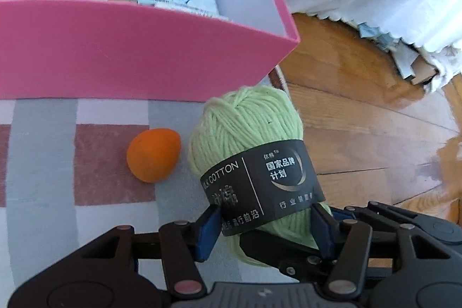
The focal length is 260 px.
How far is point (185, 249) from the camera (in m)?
0.08
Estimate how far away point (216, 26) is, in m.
0.17
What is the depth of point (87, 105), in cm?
19.2
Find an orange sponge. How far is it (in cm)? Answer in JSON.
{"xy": [153, 159], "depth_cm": 18.1}
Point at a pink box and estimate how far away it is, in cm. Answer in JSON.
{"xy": [120, 55], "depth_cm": 16.0}
